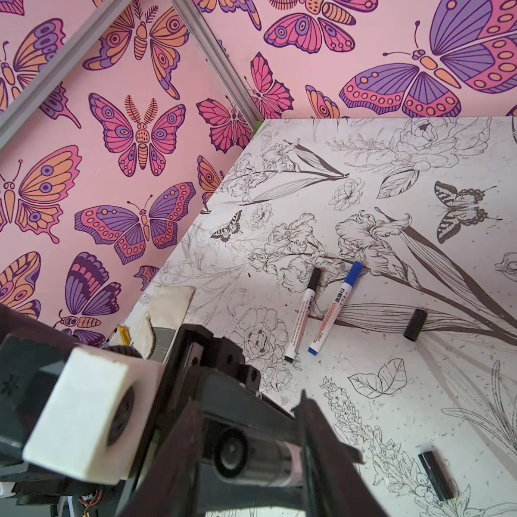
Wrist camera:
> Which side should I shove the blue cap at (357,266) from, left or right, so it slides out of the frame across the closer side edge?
Left
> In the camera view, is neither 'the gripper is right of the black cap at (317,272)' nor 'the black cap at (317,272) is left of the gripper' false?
No
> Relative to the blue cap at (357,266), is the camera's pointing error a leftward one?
Yes
